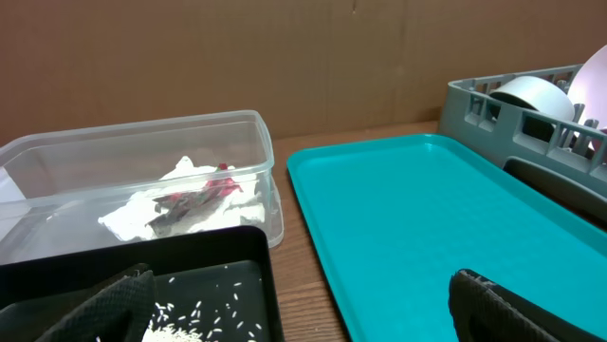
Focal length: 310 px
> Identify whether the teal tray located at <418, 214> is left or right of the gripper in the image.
Right
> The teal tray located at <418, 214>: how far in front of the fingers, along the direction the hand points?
Around 25.8 cm
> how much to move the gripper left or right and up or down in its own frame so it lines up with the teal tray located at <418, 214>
Right 14.5 cm / down 14.8 cm
